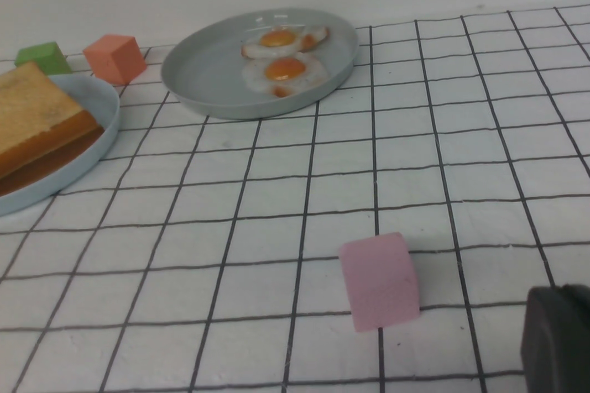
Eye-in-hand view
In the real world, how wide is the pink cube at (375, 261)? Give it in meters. 0.036 m
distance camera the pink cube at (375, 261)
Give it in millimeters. 257 mm
